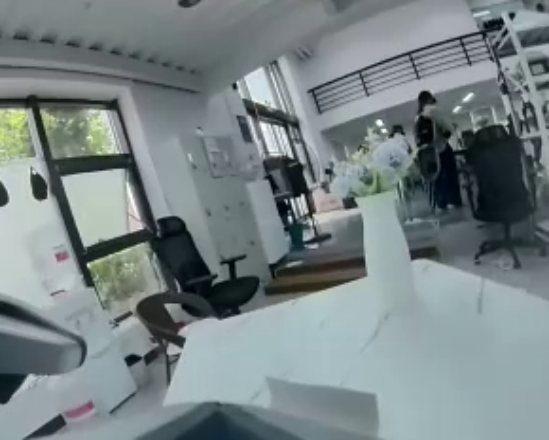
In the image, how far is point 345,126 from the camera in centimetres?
562.4

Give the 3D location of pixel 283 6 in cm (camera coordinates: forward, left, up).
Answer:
(275.7, -15.7, 224.2)

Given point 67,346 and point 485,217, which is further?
point 485,217

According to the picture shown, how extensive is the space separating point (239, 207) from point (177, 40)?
1.918 meters

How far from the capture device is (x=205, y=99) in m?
3.802

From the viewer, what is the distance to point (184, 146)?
256.3 cm

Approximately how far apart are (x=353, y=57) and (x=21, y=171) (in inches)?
237.91

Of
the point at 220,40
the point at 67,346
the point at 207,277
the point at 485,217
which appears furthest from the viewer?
the point at 220,40

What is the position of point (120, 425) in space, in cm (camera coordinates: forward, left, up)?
(6.6, 4.7, -6.4)

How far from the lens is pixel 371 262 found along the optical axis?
1.904 feet

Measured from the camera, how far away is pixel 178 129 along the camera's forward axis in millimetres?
3181

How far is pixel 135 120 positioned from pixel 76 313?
6.783ft

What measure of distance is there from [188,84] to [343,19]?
6.380ft

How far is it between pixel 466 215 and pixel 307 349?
3.404 metres

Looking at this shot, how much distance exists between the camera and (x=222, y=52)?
3.311 meters

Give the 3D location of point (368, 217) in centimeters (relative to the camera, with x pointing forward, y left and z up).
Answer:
(56.5, -18.5, 0.8)

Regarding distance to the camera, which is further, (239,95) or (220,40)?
(239,95)

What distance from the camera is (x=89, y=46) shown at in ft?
7.025

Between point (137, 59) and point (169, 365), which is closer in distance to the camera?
point (169, 365)

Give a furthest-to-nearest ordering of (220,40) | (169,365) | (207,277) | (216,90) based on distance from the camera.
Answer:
(216,90) > (220,40) > (207,277) > (169,365)

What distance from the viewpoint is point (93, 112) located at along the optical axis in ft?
8.493

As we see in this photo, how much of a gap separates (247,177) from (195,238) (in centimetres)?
113.1

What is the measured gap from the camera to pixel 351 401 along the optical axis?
0.923ft
